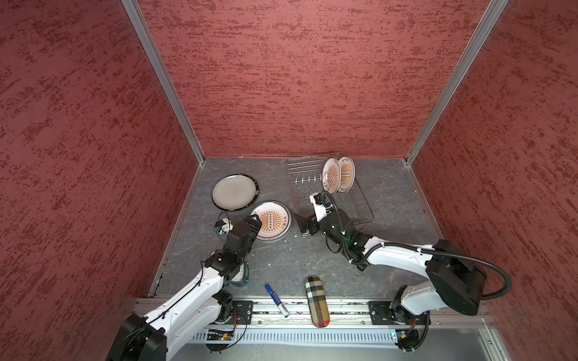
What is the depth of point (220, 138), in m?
1.187
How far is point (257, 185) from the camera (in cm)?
109.5
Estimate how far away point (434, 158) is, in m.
1.069
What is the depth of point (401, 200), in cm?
107.3
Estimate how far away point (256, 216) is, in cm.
83.6
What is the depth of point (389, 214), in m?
1.020
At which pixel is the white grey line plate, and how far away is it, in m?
(236, 192), 1.057 m
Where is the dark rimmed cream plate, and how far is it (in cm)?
(232, 192), 105.6 cm
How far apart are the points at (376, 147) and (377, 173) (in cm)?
15.1
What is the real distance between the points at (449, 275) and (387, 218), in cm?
58.1
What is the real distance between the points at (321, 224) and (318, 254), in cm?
22.8
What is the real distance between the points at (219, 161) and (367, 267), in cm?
92.7
